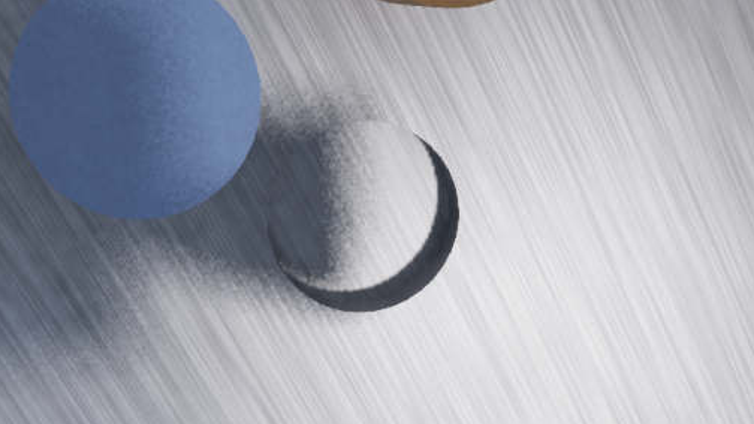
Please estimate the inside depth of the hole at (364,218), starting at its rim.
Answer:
0.6 centimetres.
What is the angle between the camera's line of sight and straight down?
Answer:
16°.
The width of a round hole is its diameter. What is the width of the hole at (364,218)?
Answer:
3.1 centimetres.
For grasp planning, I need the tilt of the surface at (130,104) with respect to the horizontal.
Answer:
0°.
